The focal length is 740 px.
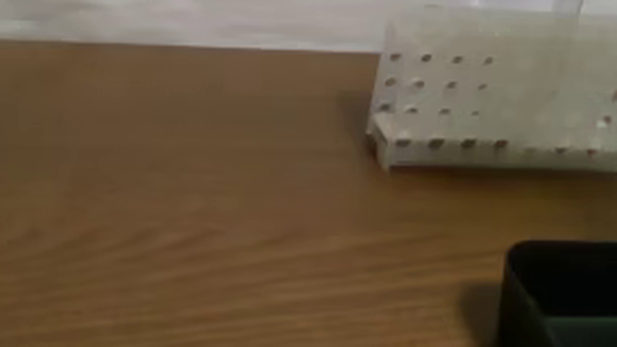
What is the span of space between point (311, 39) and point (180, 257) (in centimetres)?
30.8

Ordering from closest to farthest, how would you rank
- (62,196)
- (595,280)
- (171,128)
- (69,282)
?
(69,282)
(595,280)
(62,196)
(171,128)

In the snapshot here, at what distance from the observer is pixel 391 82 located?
19.54 inches

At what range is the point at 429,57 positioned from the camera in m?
0.472

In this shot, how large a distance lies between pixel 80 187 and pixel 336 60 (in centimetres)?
28.7

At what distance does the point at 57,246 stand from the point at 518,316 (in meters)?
0.232

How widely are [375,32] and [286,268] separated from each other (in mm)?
315

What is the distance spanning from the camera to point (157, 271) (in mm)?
381

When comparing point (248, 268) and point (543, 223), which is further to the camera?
point (543, 223)

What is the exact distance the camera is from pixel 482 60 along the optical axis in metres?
0.478

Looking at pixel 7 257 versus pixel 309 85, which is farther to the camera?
pixel 309 85

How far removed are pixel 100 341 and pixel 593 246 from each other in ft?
0.793

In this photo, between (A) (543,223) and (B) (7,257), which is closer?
(B) (7,257)

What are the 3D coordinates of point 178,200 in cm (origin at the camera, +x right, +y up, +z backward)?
(-7.9, -1.6, -43.5)

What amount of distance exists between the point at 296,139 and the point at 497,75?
0.453ft

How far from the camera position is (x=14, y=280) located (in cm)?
35.7

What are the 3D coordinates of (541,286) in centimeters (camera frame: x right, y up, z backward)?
(11.3, -5.6, -38.5)

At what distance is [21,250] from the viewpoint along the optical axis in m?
0.376

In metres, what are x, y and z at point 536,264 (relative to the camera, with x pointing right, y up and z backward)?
(0.109, -0.044, -0.379)

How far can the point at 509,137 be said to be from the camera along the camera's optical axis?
51.2cm

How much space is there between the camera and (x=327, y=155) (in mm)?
505

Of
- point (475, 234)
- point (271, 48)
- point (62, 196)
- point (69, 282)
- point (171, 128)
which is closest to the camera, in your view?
point (69, 282)

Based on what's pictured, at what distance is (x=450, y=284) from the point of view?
1.341 ft
